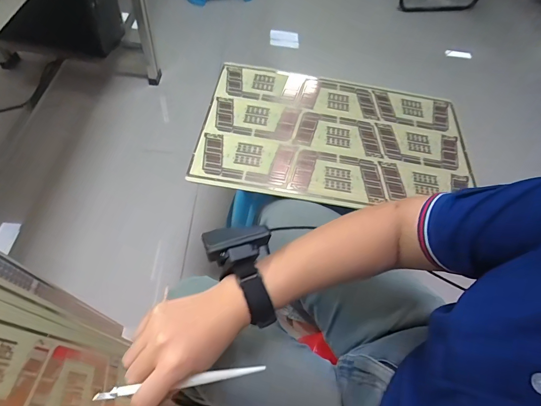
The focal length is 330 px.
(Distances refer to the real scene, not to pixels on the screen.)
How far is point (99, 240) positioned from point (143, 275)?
29.5cm

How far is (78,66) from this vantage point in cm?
123.7

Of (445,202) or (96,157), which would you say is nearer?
(445,202)

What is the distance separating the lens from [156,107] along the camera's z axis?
148.6 centimetres

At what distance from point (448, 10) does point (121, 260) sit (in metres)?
2.299

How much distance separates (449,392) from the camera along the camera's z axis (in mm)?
256

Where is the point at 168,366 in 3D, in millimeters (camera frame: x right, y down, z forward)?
(-88, 141, 286)

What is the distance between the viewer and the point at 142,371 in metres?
0.293

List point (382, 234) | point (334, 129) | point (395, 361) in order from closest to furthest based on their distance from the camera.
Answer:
1. point (382, 234)
2. point (395, 361)
3. point (334, 129)

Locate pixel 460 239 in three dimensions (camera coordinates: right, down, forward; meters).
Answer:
(0.179, 0.034, 0.317)

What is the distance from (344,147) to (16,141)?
1327 mm

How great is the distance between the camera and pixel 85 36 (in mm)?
1156

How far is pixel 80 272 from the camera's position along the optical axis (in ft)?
5.502

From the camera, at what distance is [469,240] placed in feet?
1.021

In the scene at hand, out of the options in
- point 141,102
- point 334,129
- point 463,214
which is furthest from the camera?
point 141,102

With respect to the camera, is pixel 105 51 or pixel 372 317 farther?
pixel 105 51

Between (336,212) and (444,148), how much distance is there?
281 mm

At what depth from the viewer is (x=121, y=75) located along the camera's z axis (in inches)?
52.90

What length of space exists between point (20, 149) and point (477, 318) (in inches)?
63.43

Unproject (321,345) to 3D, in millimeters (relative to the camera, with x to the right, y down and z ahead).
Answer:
(96, 265, 625)

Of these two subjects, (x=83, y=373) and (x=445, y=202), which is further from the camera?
(x=83, y=373)

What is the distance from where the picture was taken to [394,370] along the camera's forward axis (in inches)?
15.90

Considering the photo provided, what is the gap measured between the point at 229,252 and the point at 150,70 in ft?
3.828
